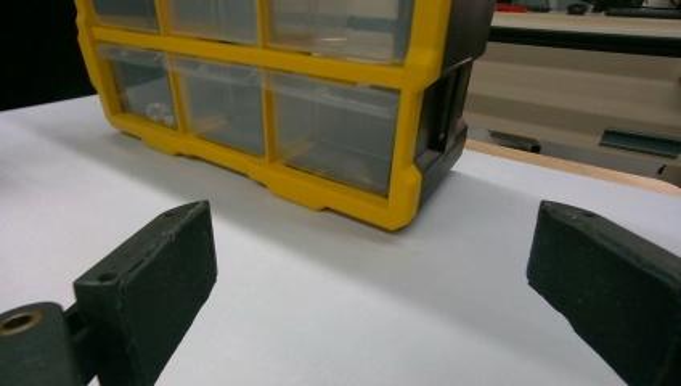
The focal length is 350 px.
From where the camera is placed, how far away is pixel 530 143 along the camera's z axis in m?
1.463

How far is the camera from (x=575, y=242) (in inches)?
3.00

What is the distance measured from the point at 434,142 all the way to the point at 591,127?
1236 millimetres

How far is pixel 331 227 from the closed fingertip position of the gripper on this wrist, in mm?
162

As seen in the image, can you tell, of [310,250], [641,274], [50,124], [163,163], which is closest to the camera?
[641,274]

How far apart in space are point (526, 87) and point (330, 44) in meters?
1.256

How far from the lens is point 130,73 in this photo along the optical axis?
0.378 meters

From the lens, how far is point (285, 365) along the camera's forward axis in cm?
17.1

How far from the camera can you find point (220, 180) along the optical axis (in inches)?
13.08

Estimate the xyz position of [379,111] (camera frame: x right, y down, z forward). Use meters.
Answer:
(0.026, -0.053, 0.225)

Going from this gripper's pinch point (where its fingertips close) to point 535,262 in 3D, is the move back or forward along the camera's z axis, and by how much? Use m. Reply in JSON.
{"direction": "back", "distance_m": 0.026}

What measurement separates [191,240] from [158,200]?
244 millimetres

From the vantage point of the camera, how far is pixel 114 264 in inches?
2.61

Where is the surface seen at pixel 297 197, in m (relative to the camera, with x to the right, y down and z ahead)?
(-0.035, 0.003, 0.295)

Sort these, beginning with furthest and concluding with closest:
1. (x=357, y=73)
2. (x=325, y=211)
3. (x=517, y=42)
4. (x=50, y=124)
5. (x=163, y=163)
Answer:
1. (x=517, y=42)
2. (x=50, y=124)
3. (x=163, y=163)
4. (x=325, y=211)
5. (x=357, y=73)

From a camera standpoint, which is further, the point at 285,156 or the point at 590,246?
the point at 285,156

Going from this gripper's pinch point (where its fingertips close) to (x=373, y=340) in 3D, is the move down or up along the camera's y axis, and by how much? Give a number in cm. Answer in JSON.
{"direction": "down", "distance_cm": 7.0}

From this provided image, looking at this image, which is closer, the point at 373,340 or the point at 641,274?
the point at 641,274

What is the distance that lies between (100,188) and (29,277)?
0.370ft

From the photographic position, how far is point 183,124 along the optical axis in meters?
0.359

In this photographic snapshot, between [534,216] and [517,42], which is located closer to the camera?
[534,216]

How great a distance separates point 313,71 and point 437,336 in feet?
0.611

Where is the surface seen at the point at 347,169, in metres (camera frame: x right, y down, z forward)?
(0.007, -0.019, 0.276)

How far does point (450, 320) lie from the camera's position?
19.8cm

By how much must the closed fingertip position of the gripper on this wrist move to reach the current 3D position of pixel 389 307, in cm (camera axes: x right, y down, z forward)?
(2.1, 5.9, 9.2)

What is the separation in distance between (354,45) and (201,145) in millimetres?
196

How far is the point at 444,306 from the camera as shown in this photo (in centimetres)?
20.6
